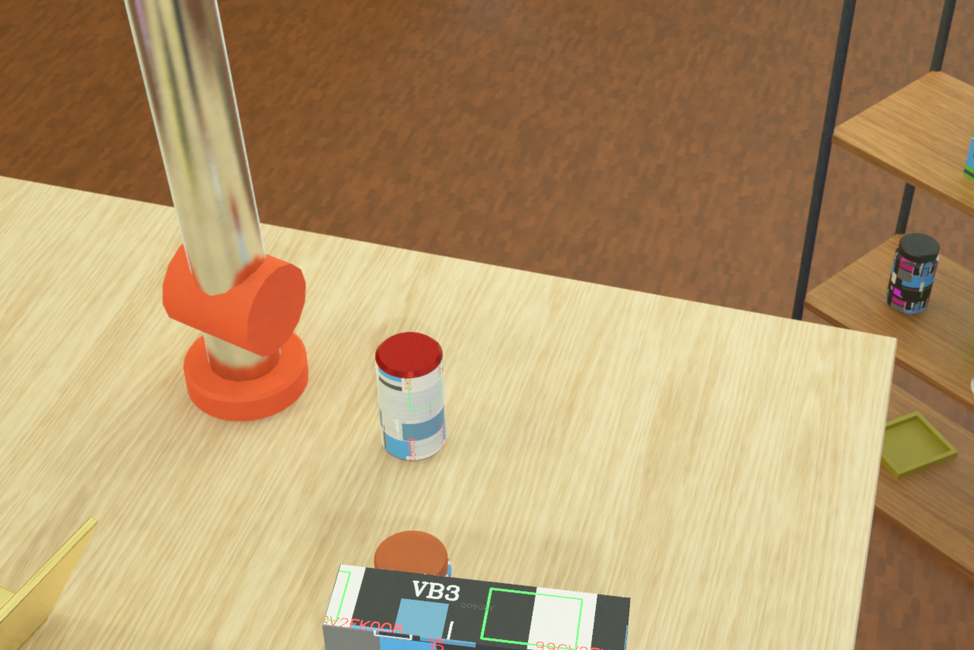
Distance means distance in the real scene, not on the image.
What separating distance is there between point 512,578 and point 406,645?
0.389 meters

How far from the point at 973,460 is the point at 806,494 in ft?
3.494

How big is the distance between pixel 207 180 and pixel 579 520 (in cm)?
47.8

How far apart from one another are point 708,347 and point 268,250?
0.530m

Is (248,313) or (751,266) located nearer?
(248,313)

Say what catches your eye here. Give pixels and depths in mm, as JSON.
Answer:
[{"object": "can", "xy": [411, 395], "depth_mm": 1443}]

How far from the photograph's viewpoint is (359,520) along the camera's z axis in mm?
1449

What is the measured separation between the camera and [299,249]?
5.807ft

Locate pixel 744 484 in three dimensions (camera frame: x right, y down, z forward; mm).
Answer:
(255, 158, 1480)

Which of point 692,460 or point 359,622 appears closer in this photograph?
point 359,622

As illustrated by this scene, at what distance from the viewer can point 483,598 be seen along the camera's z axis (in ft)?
3.371

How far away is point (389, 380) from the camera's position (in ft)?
4.717

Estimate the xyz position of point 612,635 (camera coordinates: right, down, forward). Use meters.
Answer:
(0.084, 0.208, 1.003)

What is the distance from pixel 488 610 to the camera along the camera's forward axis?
1.020 metres

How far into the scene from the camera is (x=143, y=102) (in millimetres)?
3272

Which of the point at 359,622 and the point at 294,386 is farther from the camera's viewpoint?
the point at 294,386

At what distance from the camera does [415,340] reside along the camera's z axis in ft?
4.796

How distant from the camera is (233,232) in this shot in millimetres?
1420
